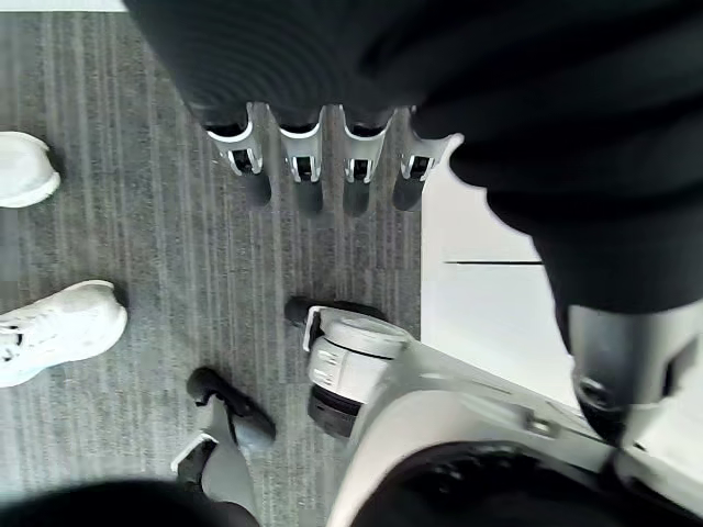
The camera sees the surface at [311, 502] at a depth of 0.675 m.
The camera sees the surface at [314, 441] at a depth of 0.665 m.
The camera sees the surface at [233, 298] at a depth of 0.623 m.
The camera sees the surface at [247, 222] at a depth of 0.613 m.
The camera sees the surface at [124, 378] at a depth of 0.614 m.
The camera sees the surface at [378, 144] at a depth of 0.150 m.
